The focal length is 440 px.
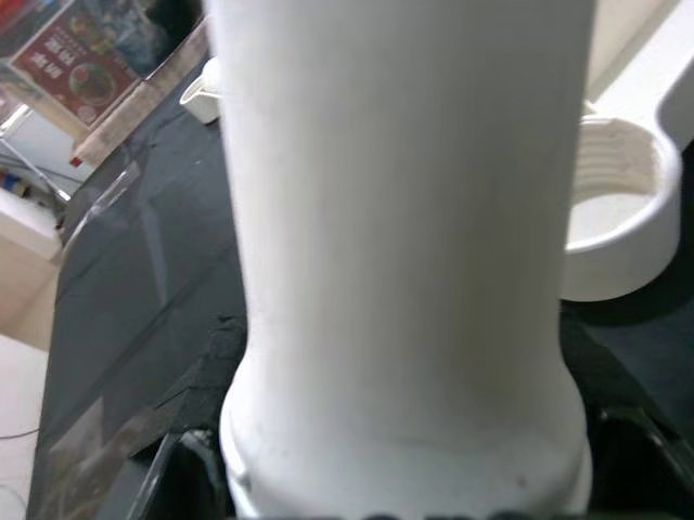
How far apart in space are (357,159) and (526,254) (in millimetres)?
25

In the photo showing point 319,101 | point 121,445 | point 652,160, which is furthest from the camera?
point 121,445

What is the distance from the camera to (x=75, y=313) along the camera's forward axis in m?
0.440

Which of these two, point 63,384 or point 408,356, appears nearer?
point 408,356

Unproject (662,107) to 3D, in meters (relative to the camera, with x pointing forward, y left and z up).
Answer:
(0.149, -0.104, 0.051)

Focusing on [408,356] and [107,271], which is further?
[107,271]

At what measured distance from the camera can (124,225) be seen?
1.657 ft

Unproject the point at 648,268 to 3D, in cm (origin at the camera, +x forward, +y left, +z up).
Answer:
(14.5, -9.7, -0.3)

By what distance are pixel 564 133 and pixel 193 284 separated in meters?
0.315

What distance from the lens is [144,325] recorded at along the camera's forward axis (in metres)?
0.341

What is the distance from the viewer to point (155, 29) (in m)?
1.000

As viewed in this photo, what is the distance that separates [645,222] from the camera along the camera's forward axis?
0.130 m

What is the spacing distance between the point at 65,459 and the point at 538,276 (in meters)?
0.349

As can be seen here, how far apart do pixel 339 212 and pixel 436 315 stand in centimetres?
1.8

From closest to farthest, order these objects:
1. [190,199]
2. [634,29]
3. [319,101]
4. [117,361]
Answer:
[319,101], [634,29], [117,361], [190,199]

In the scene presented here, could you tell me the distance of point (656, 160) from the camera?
140 millimetres

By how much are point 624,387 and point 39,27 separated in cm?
122.3

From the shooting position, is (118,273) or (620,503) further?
(118,273)

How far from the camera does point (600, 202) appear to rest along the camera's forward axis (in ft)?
0.520

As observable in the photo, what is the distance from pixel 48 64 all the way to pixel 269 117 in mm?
1187

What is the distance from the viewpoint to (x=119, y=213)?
1.772 ft

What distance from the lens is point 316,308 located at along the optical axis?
0.058 metres

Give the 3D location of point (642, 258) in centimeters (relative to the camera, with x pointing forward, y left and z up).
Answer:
(14.1, -9.3, 0.0)
